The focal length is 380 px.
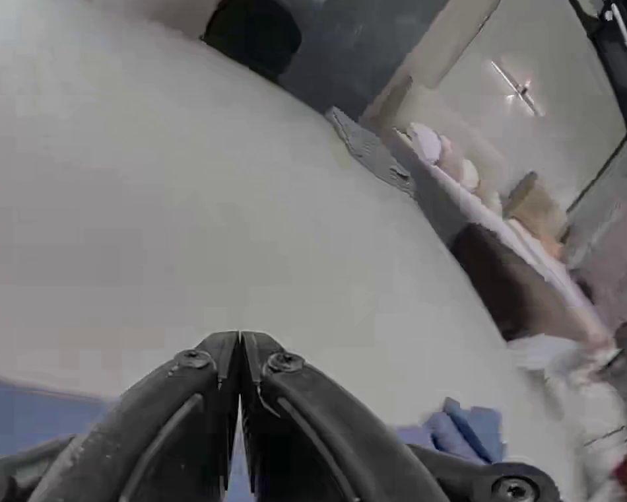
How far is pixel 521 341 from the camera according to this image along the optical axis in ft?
5.913

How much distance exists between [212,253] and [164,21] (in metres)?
2.519

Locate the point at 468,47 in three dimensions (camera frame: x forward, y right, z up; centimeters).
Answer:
(290.1, 148.6, 174.1)

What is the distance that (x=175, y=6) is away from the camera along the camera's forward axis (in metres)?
2.094

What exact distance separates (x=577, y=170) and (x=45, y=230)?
19.672 ft

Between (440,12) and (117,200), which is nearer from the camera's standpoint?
(117,200)

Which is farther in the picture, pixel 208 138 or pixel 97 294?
pixel 208 138

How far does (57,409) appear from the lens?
0.643 ft

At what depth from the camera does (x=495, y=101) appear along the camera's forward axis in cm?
337.9

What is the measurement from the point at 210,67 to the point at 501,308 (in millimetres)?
1710

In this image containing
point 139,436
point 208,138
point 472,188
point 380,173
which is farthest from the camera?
point 472,188

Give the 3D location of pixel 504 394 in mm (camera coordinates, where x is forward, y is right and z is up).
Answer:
(701, 400, -307)

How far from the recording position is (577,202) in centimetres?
504.1

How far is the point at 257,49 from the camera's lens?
1.672m

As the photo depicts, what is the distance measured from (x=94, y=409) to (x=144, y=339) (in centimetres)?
7.9

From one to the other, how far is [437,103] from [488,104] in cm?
75.8

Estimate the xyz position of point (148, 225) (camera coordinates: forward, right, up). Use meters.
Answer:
(0.374, -0.176, 0.023)

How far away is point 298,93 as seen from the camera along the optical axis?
2.880 meters

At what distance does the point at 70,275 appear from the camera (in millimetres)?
269

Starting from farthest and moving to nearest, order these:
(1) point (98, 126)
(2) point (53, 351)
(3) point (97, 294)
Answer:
(1) point (98, 126) → (3) point (97, 294) → (2) point (53, 351)

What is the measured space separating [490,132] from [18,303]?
419.7 cm

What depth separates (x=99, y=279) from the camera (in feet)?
0.946

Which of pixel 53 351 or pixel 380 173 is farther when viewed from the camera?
pixel 380 173
